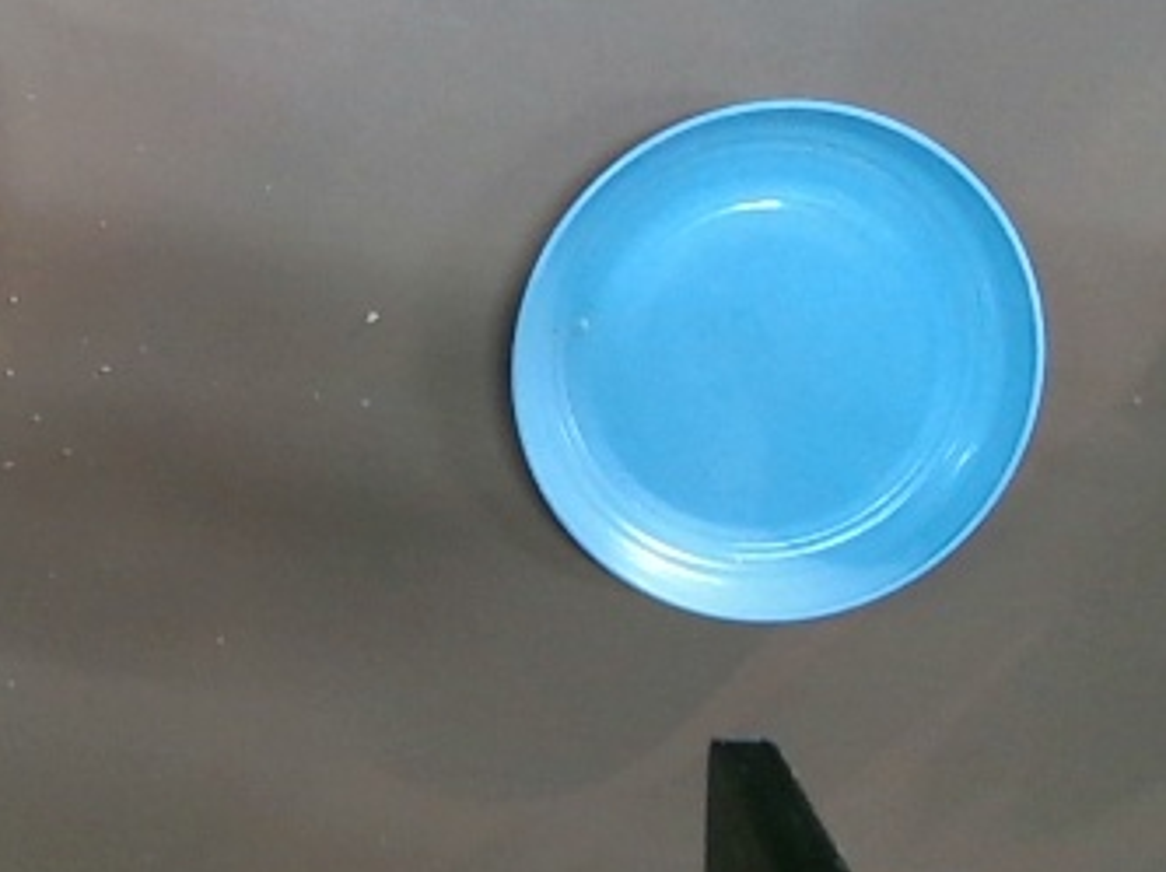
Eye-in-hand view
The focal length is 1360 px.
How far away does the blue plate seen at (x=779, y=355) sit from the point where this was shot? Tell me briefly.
Depth: 524 millimetres.
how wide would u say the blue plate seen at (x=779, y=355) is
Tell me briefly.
Best guess: 200 millimetres.
